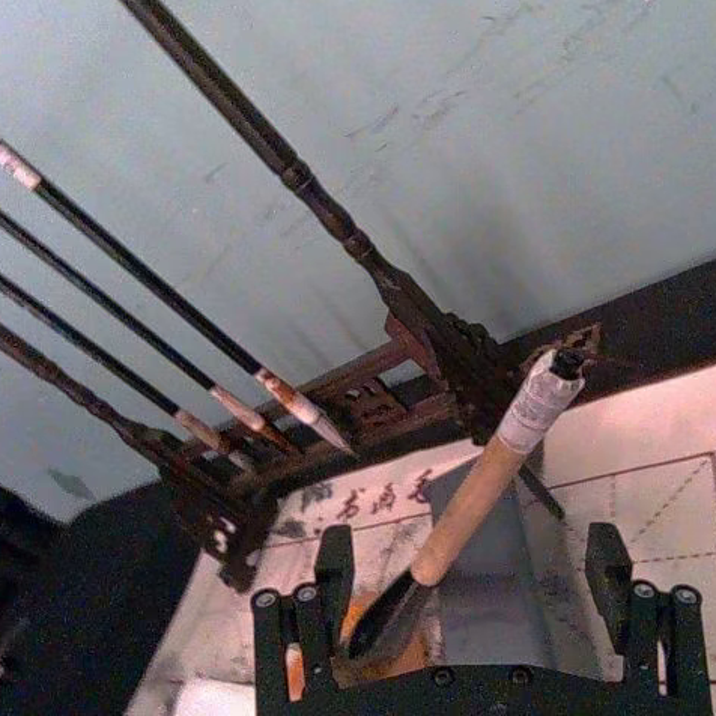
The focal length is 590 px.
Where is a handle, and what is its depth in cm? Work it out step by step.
Location: (492, 474)
Opposite edges: (450, 502), (481, 523)
Span in the image = sqrt((481 - 450)**2 + (523 - 502)**2) = 37 px
Actual span ~ 1.3 cm
Depth = focal length * actual span / span in the image = 590 * 1.3 / 37 = 20.7 cm
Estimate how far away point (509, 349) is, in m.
0.45
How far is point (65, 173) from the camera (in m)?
0.43
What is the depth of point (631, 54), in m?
0.30
